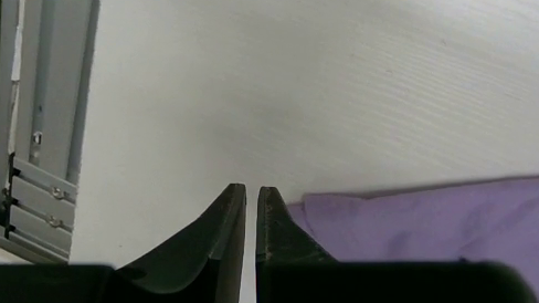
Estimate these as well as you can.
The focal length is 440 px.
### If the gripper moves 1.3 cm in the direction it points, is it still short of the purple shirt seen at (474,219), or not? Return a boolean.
True

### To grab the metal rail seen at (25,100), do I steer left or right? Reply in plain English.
The side of the gripper that the metal rail seen at (25,100) is on is the left.

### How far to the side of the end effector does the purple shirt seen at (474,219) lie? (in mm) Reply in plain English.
The lateral move that lines the hand up with the purple shirt seen at (474,219) is 112 mm to the right.

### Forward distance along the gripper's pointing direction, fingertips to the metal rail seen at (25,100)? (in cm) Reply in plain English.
Counting only the direction the gripper points, the metal rail seen at (25,100) is ahead of the jaw tips by 11.9 cm.

